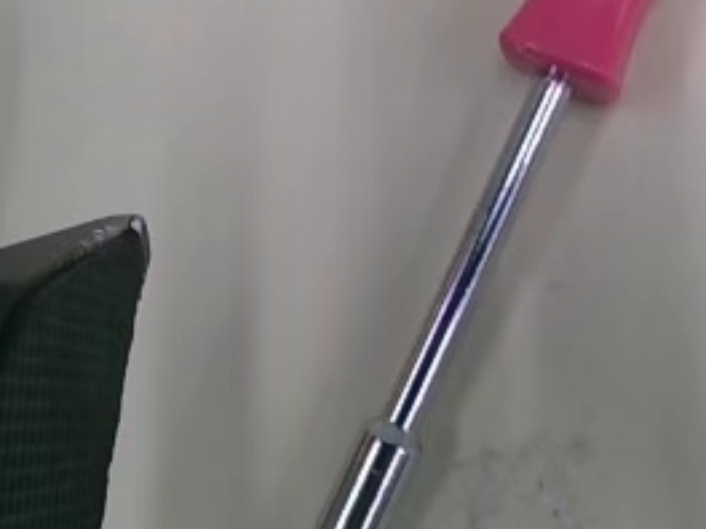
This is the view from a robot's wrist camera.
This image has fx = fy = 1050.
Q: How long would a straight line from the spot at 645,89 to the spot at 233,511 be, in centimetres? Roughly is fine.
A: 9 centimetres
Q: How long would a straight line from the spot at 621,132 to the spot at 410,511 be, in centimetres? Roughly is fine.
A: 6 centimetres
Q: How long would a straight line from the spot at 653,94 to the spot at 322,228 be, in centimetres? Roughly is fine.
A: 5 centimetres
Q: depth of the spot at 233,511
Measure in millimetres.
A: 162 millimetres
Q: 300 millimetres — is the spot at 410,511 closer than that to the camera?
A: yes
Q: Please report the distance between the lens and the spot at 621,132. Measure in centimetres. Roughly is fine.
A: 15 centimetres
